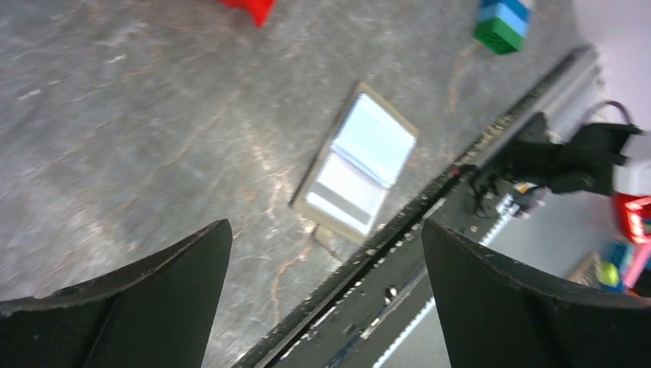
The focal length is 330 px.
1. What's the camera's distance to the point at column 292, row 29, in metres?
approximately 0.319 metres
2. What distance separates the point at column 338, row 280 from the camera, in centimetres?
approximately 39.4 centimetres
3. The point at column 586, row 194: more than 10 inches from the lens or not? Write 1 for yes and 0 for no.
1
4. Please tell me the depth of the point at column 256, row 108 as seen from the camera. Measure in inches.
approximately 12.3 inches
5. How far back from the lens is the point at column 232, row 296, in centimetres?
approximately 32.7 centimetres
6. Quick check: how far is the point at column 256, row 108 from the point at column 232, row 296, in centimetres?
approximately 18.4 centimetres
